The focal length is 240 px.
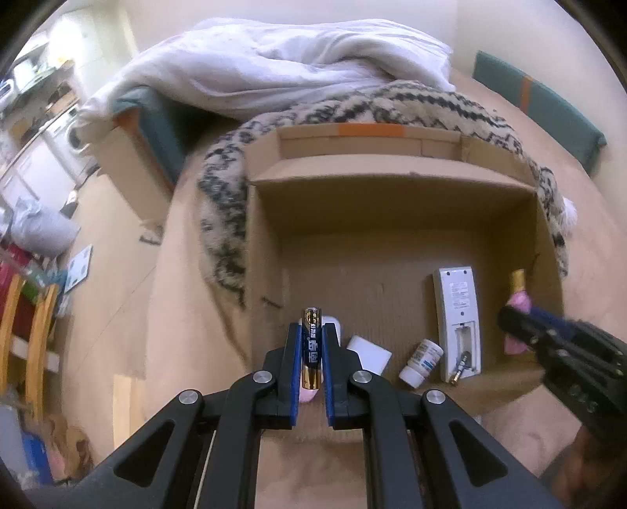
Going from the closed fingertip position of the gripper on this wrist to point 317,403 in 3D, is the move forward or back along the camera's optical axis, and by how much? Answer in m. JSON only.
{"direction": "forward", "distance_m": 0.065}

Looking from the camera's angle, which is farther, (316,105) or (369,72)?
(369,72)

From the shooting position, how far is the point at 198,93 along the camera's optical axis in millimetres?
326

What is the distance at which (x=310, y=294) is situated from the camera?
249 mm

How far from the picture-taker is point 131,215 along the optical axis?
108.0 centimetres

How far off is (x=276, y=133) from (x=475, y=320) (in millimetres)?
341

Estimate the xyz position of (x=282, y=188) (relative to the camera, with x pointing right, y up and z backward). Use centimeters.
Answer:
(-2.2, 6.0, -17.7)

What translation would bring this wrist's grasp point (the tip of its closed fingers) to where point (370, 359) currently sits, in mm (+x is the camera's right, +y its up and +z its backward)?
(55, -50, -74)

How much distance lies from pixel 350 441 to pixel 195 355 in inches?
7.45

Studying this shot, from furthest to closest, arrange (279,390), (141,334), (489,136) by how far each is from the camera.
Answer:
(141,334) > (489,136) > (279,390)

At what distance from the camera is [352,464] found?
0.566ft

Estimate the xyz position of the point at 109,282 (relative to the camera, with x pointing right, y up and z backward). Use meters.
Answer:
(-0.968, -0.077, -0.864)

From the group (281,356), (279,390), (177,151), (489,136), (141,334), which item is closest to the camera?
(279,390)

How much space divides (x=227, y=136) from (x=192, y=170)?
111mm

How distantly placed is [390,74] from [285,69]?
0.990 feet

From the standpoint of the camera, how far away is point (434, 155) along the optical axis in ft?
1.004

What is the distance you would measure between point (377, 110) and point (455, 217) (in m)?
0.232

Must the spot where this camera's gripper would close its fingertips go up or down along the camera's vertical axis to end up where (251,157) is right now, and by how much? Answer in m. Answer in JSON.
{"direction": "up", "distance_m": 0.122}

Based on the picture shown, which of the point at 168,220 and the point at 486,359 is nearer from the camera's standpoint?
the point at 486,359

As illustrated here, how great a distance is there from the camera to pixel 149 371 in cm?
23.3

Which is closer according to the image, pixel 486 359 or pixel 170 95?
pixel 486 359

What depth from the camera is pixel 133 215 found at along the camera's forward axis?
1.074 m

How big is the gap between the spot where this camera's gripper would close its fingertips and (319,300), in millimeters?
117

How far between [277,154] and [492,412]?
16.46 inches

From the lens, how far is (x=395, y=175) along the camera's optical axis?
0.165m

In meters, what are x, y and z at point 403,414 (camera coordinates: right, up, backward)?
(0.029, -0.047, -0.062)

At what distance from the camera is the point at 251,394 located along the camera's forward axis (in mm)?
68
